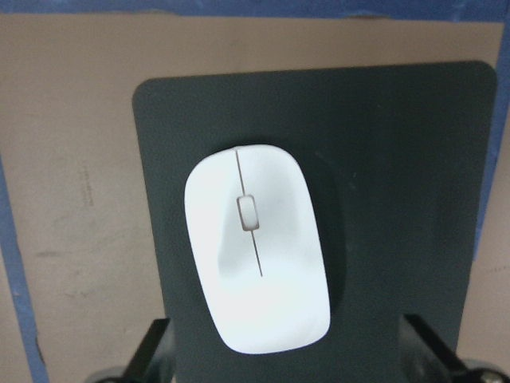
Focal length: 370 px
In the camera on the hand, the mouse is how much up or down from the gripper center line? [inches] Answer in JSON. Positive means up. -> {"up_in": 1.7}
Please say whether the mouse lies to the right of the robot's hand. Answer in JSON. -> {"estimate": false}
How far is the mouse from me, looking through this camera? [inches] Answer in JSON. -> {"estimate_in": 6.4}
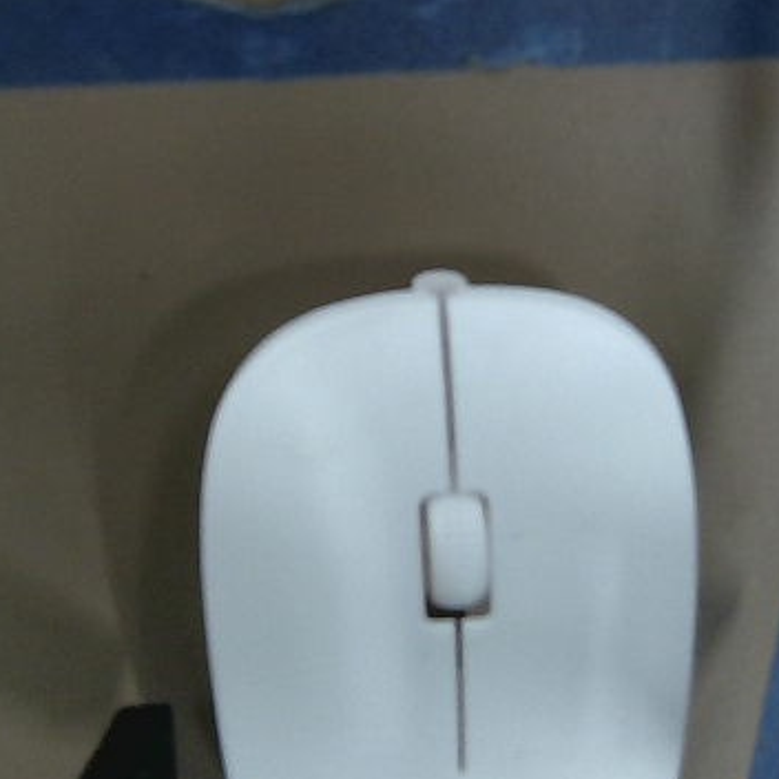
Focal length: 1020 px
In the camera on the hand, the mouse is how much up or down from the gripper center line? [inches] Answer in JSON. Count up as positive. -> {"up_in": 1.8}
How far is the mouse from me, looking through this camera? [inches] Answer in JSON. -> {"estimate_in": 4.6}
